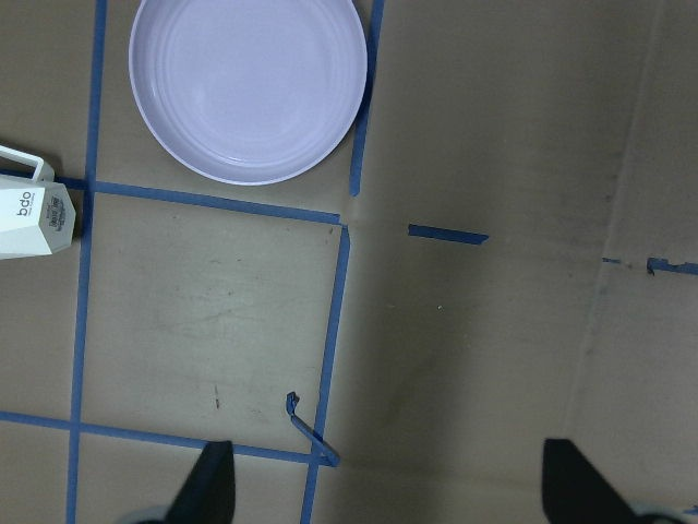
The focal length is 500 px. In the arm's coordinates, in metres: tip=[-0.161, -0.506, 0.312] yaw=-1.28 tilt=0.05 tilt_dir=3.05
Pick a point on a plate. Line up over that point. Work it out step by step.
Plate: at (248, 86)
Where the gripper would land: (371, 274)
Gap right in the image: about -0.107 m
Gap up in the image: about 0.170 m
Image right, in the arm's axes = (cos(yaw), sin(yaw)) = (cos(-1.28), sin(-1.28)) = (0.287, -0.958)
Image up, in the arm's axes = (-sin(yaw), cos(yaw)) = (0.958, 0.287)
Move = gap right * image right + gap up * image up = -0.107 * (0.287, -0.958) + 0.170 * (0.958, 0.287) = (0.132, 0.151) m
New position = tip + move = (-0.161, -0.506) + (0.132, 0.151) = (-0.029, -0.355) m
Distance to move = sqrt(0.132^2 + 0.151^2) = 0.201 m
Lined up before the move (within 0.02 m)? 0.201 >= 0.02, so no
